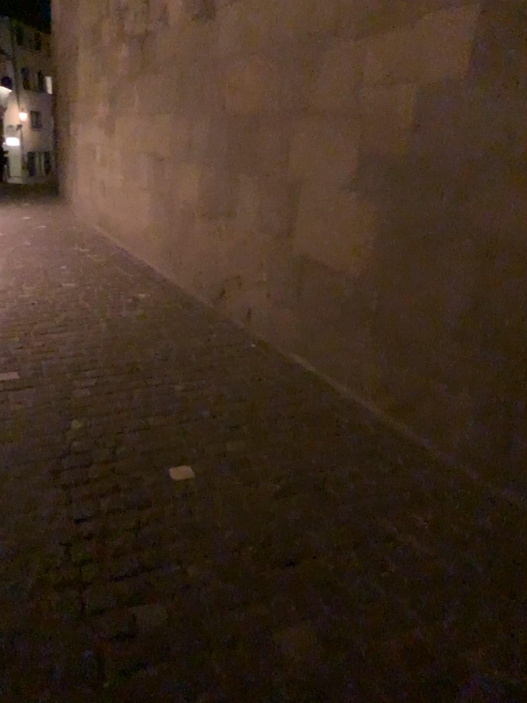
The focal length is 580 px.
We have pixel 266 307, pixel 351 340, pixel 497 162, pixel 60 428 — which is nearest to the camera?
pixel 497 162

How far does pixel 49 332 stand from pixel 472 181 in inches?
106

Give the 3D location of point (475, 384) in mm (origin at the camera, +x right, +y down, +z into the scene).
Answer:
(858, 164, 2357)

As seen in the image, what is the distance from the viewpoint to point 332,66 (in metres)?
2.99

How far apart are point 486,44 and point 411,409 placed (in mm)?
1506

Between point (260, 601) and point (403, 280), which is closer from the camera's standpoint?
point (260, 601)

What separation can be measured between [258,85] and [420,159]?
1612 mm

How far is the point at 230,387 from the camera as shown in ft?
10.0

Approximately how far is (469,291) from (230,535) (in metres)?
1.33

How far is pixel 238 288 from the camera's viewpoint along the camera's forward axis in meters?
4.10

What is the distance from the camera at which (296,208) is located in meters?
3.38

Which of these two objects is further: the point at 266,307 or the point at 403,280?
the point at 266,307

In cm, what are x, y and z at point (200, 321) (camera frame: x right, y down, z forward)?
(-43, -16, 406)

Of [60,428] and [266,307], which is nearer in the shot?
[60,428]

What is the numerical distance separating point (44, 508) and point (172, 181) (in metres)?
3.51

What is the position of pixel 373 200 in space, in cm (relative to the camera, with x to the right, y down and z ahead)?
(53, -68, 279)

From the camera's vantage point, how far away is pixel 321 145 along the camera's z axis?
3.12 meters

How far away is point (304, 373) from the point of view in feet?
10.7

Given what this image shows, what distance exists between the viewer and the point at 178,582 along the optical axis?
177 centimetres

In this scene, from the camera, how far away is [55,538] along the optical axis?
1932 millimetres

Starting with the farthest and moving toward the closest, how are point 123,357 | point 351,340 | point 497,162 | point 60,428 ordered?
point 123,357, point 351,340, point 60,428, point 497,162

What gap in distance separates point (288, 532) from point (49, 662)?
0.83 m

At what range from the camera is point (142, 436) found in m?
2.56
